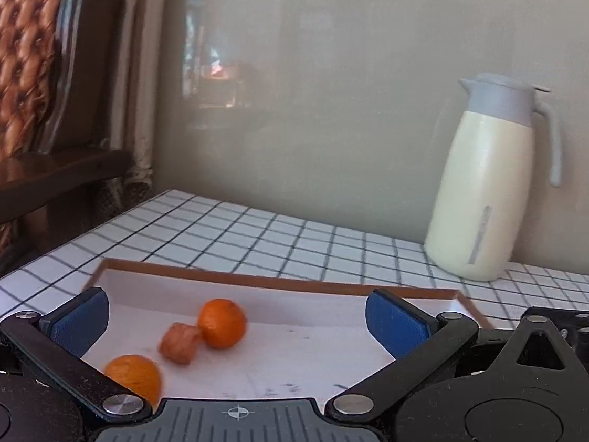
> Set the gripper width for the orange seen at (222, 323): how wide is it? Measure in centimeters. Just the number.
3.6
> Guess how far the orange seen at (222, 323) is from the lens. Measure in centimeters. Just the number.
29.0
